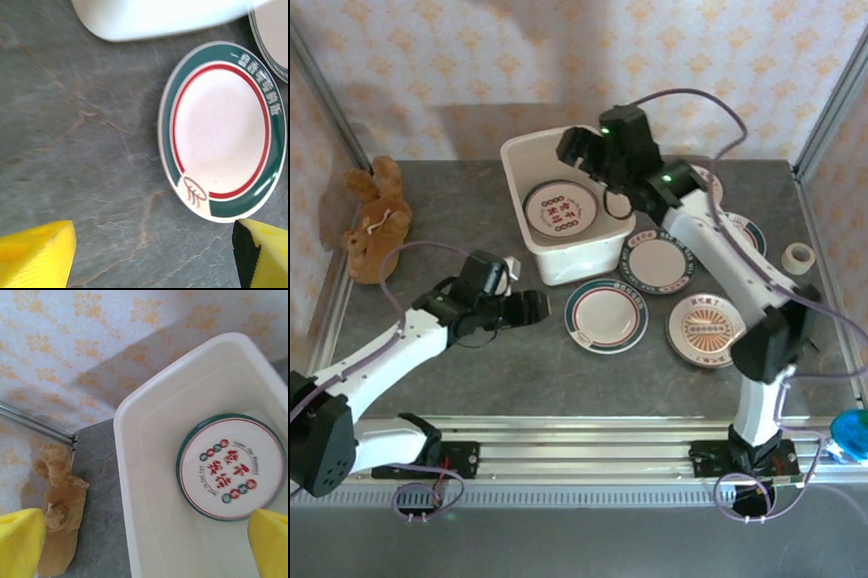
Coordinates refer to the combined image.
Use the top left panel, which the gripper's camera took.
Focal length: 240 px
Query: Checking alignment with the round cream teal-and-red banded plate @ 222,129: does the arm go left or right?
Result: Right, that's it.
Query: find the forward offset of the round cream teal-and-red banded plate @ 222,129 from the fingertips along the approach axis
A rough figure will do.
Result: Something like 6 in.
